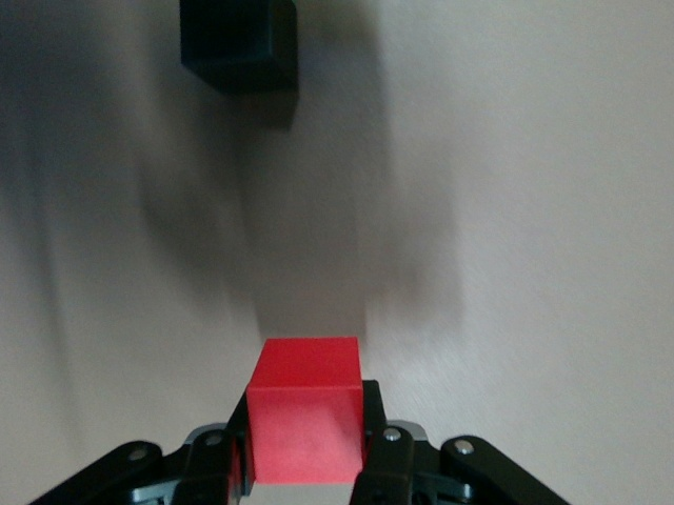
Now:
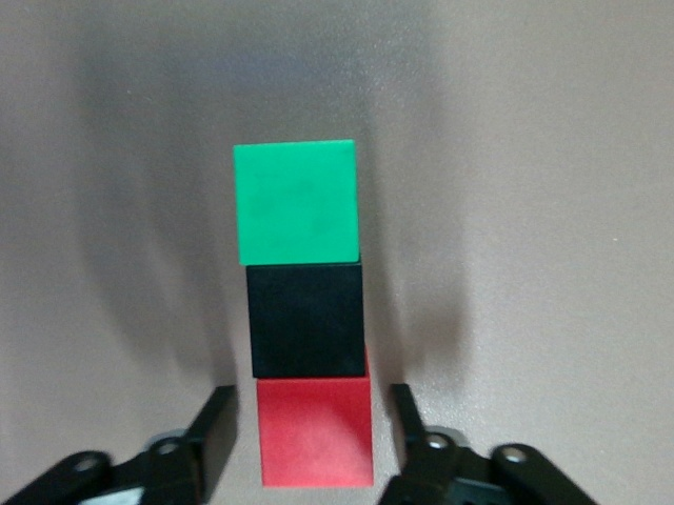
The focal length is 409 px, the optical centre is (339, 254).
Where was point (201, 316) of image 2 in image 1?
[97, 48]
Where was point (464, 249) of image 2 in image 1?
out of view
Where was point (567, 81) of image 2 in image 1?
out of view
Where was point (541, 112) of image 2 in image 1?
out of view
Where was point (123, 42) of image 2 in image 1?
out of view
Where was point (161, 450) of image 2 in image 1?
on the gripper
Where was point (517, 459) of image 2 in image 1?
on the gripper
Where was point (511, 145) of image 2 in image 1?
out of view
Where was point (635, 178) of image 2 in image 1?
out of view
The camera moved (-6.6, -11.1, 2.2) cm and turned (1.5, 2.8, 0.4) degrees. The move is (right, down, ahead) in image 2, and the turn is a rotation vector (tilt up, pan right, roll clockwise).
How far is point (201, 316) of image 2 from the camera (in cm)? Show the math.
Same point in image 1: (97, 48)
Lens distortion: small
Without the rotation = (97, 48) rotated by (-1.5, -2.8, -0.4) degrees = (71, 57)
Parallax in y = 57 - 316 = -259 px
Pixels from centre = 57 - 254 = -197 px
Depth = (focal length * move down - pixels from centre * move ahead) / parallax = (409 * (-11.1) - (-197) * 2.2) / (-259) = (-4539.9 - (-433.4)) / (-259) = -4106.5 / (-259) = 15.9 cm
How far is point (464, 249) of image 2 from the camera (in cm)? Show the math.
Same point in image 1: out of view, so can't triangulate
Depth by eye ≈ 14.9 cm
